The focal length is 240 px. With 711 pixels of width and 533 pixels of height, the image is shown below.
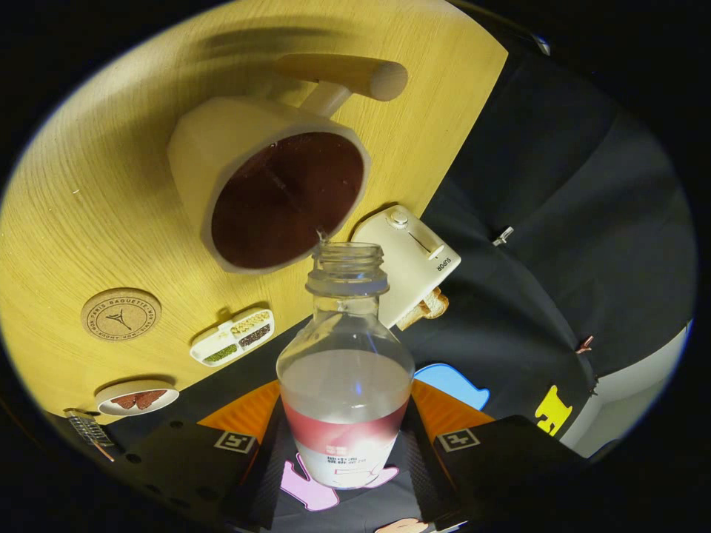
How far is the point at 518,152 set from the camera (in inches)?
27.05

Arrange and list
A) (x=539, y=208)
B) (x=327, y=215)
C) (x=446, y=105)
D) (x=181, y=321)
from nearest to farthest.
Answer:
(x=327, y=215) < (x=181, y=321) < (x=446, y=105) < (x=539, y=208)

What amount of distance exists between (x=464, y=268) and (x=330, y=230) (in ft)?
2.697

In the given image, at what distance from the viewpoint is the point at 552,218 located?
27.82 inches

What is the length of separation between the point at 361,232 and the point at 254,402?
31.7 centimetres

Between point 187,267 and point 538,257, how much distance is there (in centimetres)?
112.1

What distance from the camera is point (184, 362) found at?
0.982 feet

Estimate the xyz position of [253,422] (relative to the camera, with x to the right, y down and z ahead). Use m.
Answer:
(-0.045, 0.079, 0.079)

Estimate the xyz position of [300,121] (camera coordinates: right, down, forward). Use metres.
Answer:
(-0.017, -0.054, 0.063)

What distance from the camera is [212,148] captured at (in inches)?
2.40

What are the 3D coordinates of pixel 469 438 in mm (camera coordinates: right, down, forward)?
(43, 72, 60)

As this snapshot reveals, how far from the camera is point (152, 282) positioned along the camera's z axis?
16.7cm

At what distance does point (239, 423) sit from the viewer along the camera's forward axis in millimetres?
76

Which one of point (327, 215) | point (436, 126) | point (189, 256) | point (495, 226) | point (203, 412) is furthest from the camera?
point (495, 226)

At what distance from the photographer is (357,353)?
90 mm

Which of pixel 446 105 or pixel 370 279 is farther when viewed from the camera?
pixel 446 105

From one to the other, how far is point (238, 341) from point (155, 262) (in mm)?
233

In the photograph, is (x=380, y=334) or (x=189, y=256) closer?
(x=380, y=334)

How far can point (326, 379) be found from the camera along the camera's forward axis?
0.276ft

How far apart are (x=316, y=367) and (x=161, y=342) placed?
0.281 m

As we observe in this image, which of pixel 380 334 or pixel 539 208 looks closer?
pixel 380 334

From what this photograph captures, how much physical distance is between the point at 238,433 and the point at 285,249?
101 mm

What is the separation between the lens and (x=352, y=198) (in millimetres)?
119
